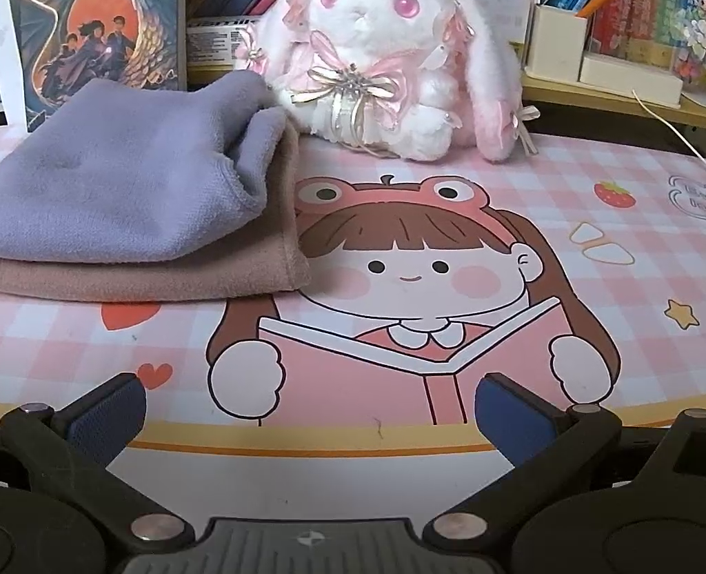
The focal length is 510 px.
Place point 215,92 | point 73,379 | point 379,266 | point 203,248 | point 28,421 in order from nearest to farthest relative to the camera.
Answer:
1. point 28,421
2. point 73,379
3. point 203,248
4. point 379,266
5. point 215,92

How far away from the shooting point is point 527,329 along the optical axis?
25.5 centimetres

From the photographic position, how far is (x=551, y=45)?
447 millimetres

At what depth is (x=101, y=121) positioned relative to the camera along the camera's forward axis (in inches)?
12.45

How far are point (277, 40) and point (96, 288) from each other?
25.4 centimetres

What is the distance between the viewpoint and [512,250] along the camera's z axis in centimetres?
30.6

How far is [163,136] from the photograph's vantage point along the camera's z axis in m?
0.303

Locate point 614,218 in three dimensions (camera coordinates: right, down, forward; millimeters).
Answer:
(195, -48, 345)

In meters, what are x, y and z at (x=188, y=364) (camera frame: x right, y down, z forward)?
(-0.074, 0.036, 0.225)

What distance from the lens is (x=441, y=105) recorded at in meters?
0.359

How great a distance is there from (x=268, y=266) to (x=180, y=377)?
0.218ft

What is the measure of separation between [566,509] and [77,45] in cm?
47.9

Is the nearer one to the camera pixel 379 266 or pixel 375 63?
pixel 379 266

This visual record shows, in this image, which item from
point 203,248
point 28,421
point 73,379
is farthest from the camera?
point 203,248

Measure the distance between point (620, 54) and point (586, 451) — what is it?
549mm

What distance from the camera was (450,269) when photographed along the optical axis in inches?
11.38

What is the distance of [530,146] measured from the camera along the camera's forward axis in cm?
41.4

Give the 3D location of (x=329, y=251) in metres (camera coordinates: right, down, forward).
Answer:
(-0.013, -0.020, 0.297)

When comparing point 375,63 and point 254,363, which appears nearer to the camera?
point 254,363

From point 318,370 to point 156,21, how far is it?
333mm

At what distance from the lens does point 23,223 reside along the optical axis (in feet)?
0.720

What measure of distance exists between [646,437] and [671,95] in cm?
51.8

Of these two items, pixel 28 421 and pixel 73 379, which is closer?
pixel 28 421
